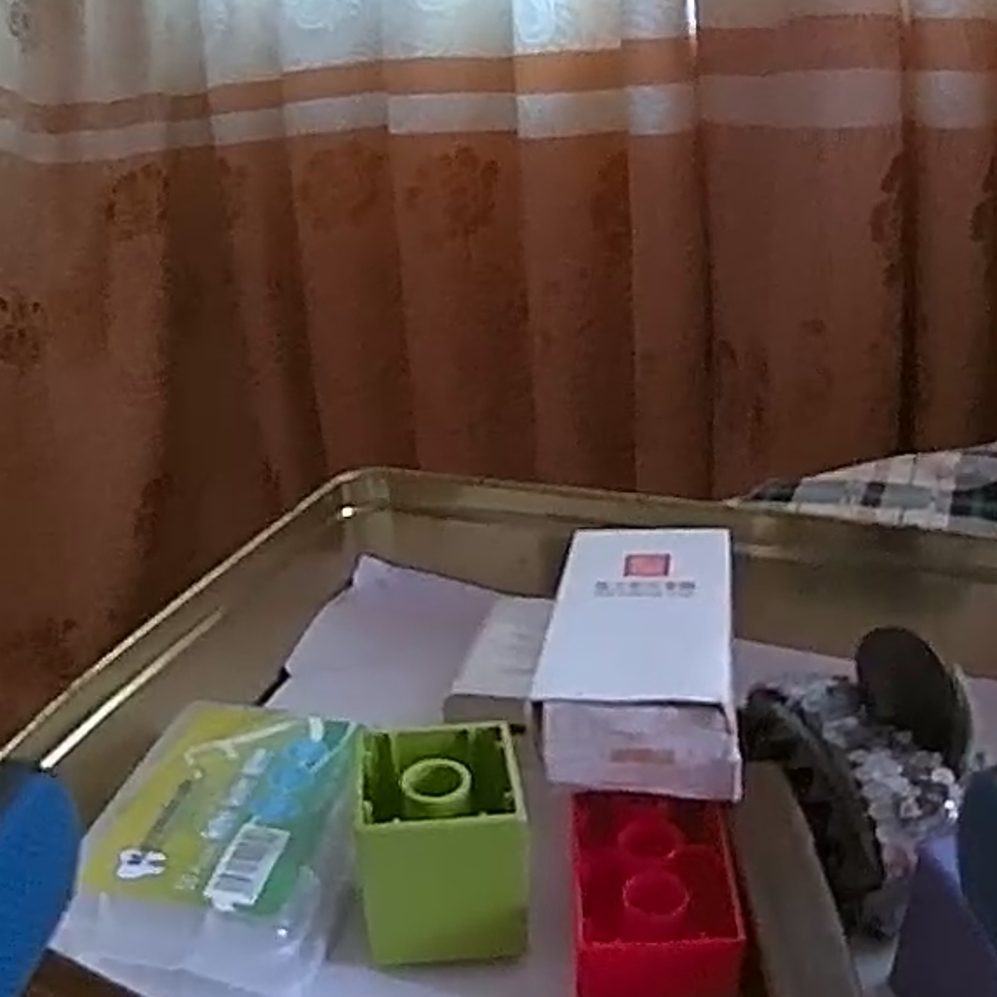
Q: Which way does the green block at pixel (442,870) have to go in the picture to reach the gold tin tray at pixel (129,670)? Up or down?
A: up
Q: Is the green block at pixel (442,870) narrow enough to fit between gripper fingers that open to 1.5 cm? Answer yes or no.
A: No
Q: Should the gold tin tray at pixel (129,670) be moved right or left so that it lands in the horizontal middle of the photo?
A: right
